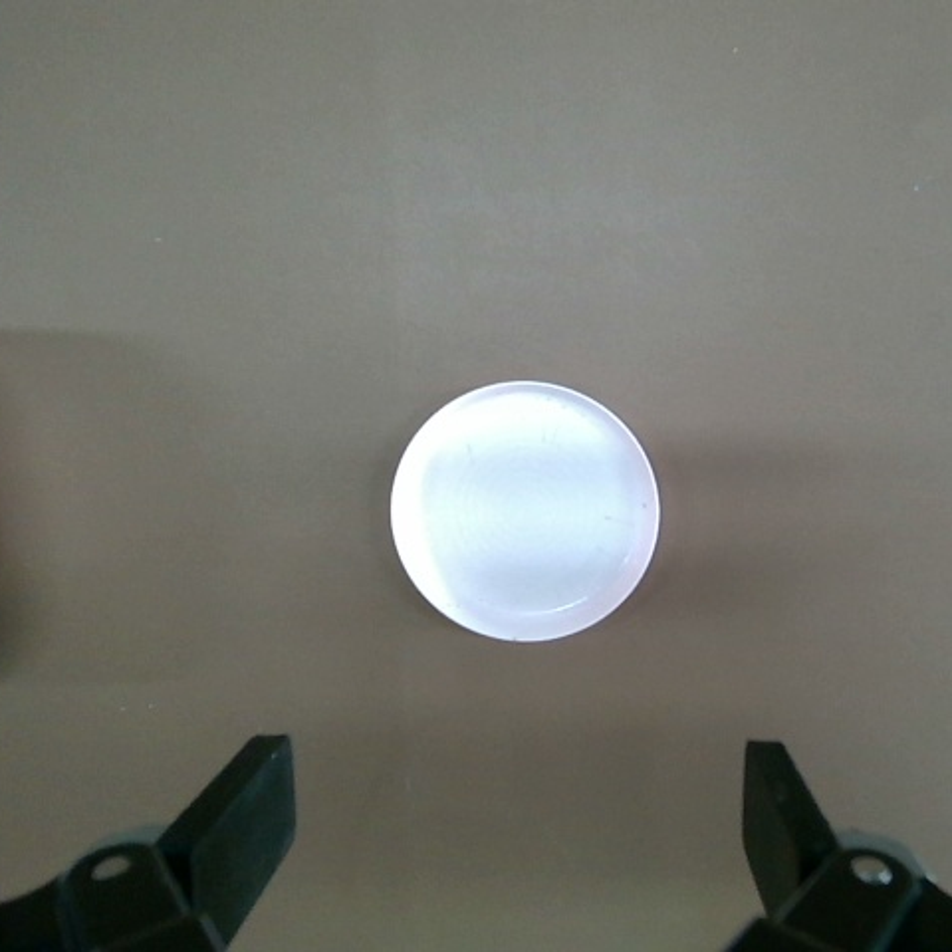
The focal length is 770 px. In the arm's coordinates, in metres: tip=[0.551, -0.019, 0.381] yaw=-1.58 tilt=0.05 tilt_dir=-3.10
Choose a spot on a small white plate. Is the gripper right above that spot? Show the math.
Small white plate: at (526, 510)
Spot straight below the gripper: (555, 472)
Offset right in the image ≈ -0.021 m
Offset up in the image ≈ -0.027 m
Image right, in the arm's axes = (cos(yaw), sin(yaw)) = (cos(-1.58), sin(-1.58)) = (-0.009, -1.000)
Image up, in the arm's axes = (-sin(yaw), cos(yaw)) = (1.000, -0.009)
Move = offset right × image right + offset up × image up = -0.021 × (-0.009, -1.000) + (-0.027) × (1.000, -0.009) = (-0.027, 0.021) m
New position = tip + move = (0.551, -0.019) + (-0.027, 0.021) = (0.524, 0.002) m
Distance to move = √((-0.027)² + 0.021²) = 0.034 m
Lined up (within 0.02 m)? 0.034 ≥ 0.02, so no
